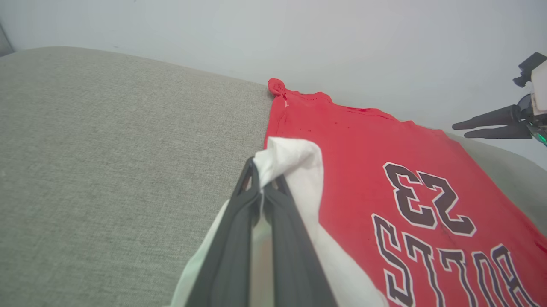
Give a pixel on a pale wall, and its distance along the optical axis in centimeters.
(298, 38), 46.7 cm
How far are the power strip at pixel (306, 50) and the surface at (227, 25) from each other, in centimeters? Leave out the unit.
no power strip in this image
